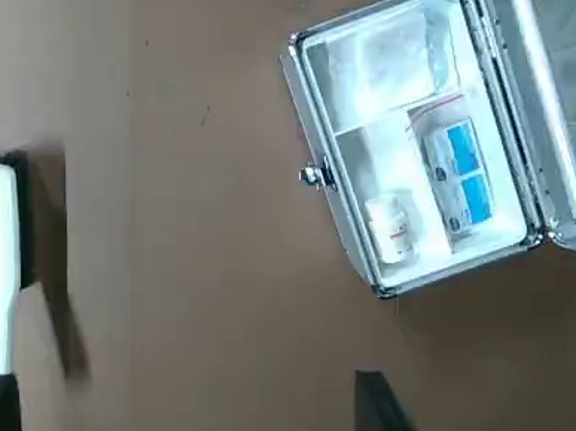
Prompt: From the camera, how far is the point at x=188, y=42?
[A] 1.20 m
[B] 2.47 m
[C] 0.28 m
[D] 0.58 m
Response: [D] 0.58 m

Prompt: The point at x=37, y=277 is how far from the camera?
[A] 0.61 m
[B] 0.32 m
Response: [A] 0.61 m

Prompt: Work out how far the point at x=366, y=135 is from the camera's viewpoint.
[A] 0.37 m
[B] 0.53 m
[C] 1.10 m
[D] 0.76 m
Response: [B] 0.53 m

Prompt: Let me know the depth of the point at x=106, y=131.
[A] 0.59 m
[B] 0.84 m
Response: [A] 0.59 m

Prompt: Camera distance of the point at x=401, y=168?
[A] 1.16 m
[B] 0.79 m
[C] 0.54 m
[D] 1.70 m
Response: [C] 0.54 m

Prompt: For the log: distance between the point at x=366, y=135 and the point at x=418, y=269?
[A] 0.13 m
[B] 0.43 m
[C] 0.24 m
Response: [A] 0.13 m

